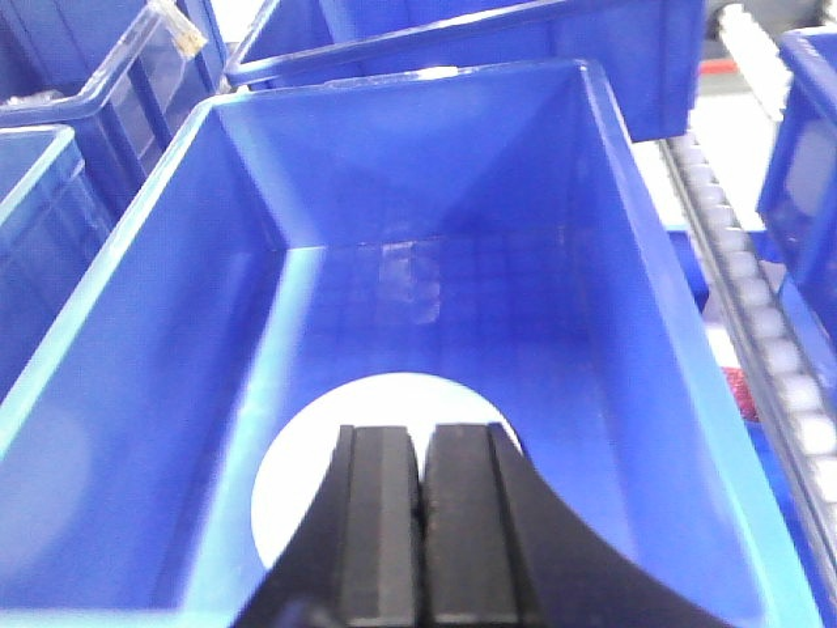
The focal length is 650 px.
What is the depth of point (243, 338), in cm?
58.2
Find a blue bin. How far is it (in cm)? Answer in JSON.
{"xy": [458, 228], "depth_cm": 65.1}
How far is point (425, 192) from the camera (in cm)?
62.8
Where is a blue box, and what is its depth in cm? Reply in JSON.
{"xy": [97, 77], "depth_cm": 63.7}
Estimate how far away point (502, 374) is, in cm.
51.6
